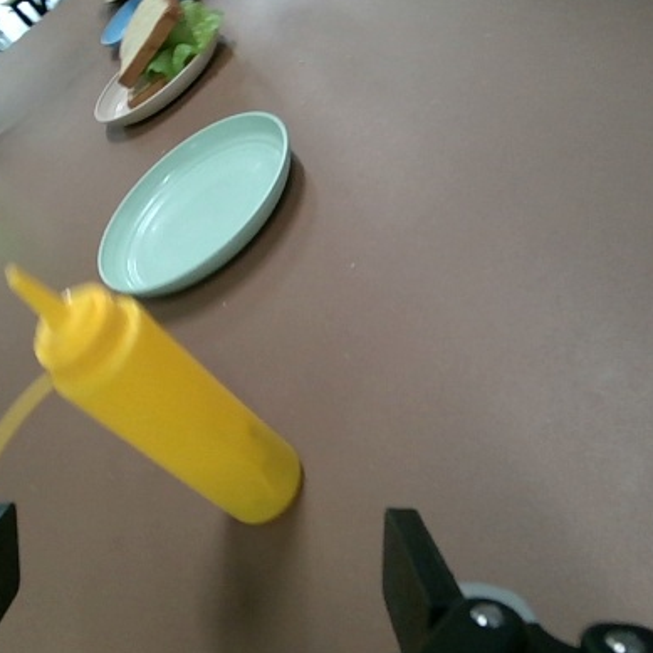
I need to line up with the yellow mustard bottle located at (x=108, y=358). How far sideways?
4.3cm to the left
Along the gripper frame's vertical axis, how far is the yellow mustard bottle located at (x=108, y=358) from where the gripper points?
2.2cm up
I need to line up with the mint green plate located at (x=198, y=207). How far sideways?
2.9cm to the left
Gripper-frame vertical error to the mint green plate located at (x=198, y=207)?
8.1cm up
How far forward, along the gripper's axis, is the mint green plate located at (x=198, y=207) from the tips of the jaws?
41.1cm
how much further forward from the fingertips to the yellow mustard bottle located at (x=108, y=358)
9.0cm
